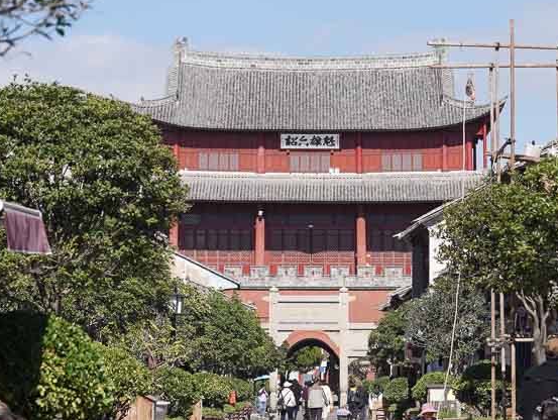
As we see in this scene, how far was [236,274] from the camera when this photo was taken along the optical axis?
7966 cm

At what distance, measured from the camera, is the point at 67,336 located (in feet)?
54.3

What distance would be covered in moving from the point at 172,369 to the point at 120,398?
46.5ft

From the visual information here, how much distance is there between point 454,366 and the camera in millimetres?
47505

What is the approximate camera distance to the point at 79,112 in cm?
2423

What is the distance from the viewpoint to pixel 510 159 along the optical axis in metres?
34.2

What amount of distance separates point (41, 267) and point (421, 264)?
45181 mm

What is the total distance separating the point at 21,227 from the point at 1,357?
4274 mm

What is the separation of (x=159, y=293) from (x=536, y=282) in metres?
11.6

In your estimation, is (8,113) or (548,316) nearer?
(8,113)

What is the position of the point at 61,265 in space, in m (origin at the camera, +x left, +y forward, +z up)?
(2.96, 24.58, -0.75)

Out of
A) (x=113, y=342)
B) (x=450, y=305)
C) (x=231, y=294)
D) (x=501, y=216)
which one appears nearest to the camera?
(x=501, y=216)

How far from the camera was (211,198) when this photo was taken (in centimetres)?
7929

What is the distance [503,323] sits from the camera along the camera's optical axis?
39445 millimetres

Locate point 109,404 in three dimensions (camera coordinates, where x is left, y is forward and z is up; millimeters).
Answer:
(1607, 17099, -1842)

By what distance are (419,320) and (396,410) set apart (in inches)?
371

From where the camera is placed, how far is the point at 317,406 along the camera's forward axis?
63405 mm

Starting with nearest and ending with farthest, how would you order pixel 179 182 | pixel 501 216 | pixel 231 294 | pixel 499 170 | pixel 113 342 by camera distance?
pixel 501 216
pixel 179 182
pixel 113 342
pixel 499 170
pixel 231 294

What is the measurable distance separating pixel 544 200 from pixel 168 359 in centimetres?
1991

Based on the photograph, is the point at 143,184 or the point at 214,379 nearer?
the point at 143,184

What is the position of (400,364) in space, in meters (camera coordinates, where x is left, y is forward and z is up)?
(-4.64, 68.88, -5.94)

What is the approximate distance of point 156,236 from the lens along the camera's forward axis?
1006 inches
